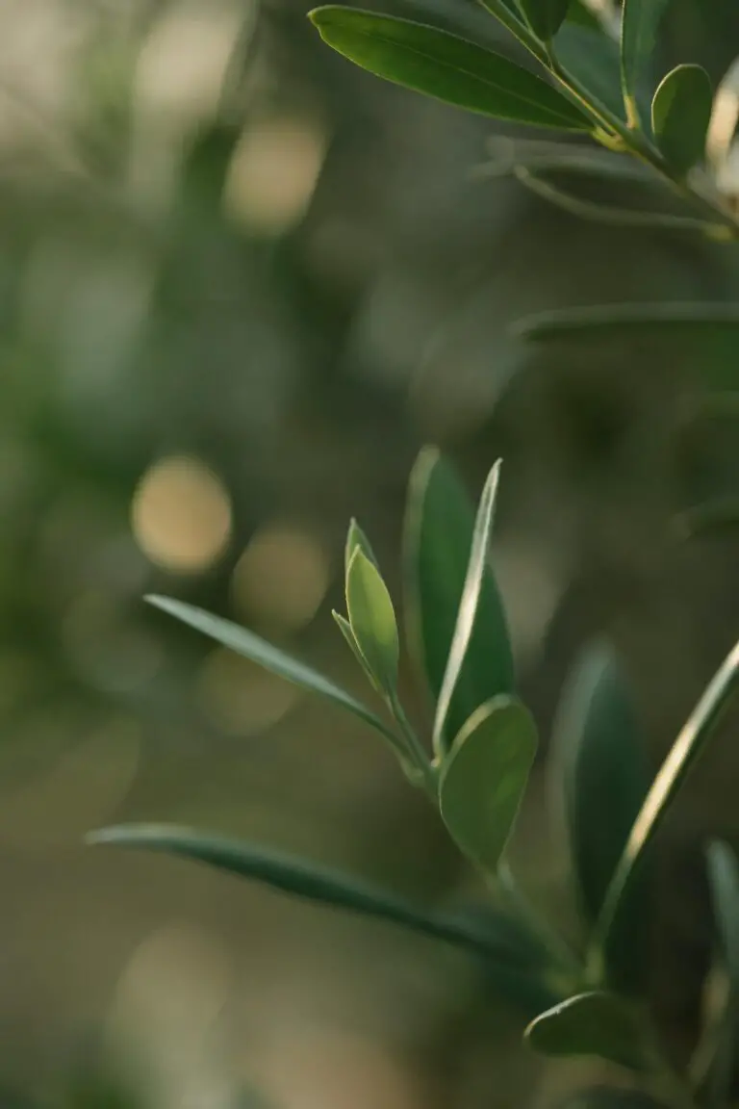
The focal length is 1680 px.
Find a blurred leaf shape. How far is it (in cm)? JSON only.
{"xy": [322, 888], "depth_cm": 18.7}
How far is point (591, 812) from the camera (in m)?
0.22
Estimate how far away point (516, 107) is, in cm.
18.3
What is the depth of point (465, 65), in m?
0.18
